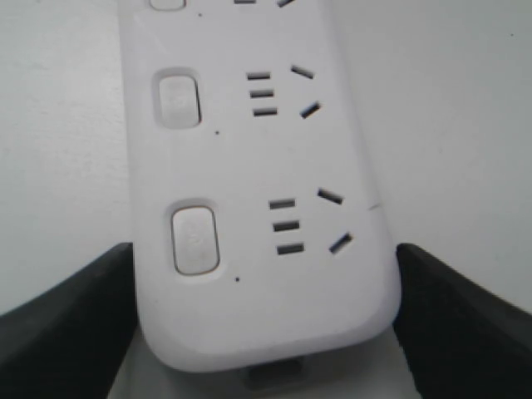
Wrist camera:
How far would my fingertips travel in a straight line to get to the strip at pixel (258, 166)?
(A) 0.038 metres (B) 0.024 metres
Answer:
A
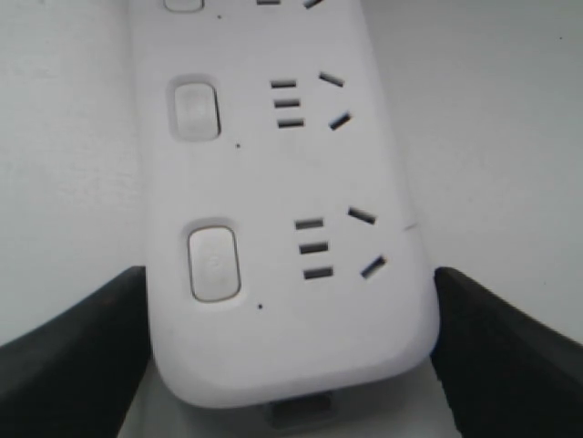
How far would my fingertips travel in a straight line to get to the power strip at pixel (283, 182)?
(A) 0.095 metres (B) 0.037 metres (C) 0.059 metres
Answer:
B
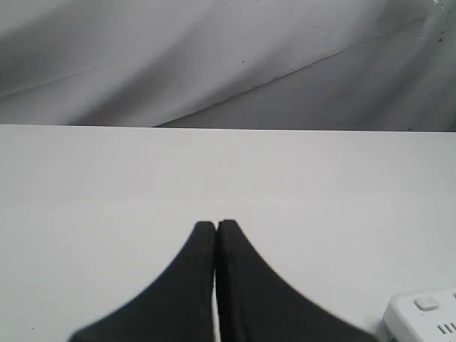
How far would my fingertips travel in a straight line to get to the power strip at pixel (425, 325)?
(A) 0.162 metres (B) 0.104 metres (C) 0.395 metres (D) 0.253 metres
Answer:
D
